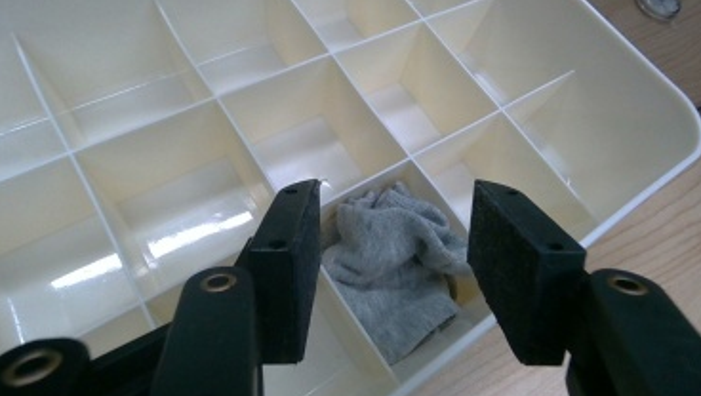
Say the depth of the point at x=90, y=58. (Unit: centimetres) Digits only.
19.6
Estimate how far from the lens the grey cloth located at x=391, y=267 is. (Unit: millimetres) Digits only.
160
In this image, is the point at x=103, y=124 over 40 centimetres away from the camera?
no
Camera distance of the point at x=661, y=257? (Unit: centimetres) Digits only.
23.6
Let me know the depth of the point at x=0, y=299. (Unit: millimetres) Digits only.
170
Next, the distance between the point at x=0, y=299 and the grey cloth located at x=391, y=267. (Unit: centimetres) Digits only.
15.9
